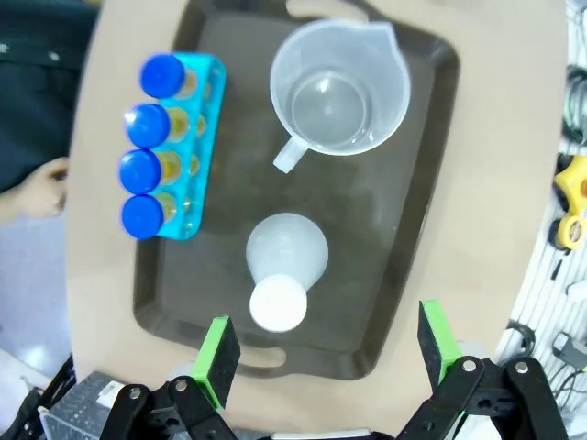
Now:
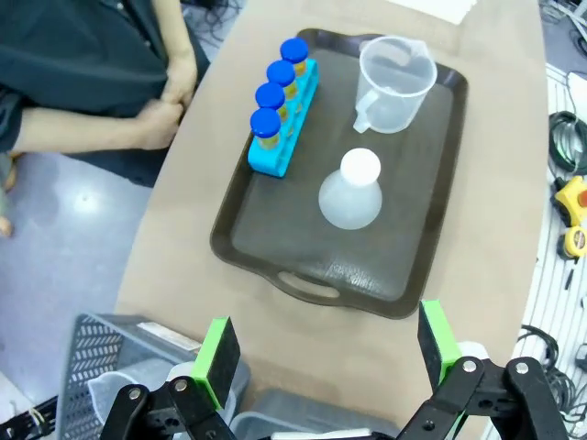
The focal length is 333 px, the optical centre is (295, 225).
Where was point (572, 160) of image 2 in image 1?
[579, 128]
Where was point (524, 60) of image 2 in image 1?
[538, 11]
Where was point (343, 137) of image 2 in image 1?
[271, 162]
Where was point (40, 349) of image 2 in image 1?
[34, 323]
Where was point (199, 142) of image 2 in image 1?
[93, 186]
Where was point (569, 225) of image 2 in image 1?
[566, 210]
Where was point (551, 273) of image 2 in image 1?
[538, 262]
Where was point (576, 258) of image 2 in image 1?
[568, 249]
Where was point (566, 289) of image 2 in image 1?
[552, 278]
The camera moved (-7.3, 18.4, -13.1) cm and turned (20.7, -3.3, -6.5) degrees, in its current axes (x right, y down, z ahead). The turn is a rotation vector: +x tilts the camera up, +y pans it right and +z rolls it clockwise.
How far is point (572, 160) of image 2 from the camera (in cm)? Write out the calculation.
Match in image 1: (579, 128)
Lens distortion: too large to triangulate
Depth ≈ 54.1 cm
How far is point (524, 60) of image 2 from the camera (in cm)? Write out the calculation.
Match in image 1: (538, 11)
Lens distortion: too large to triangulate
Depth ≈ 47.2 cm
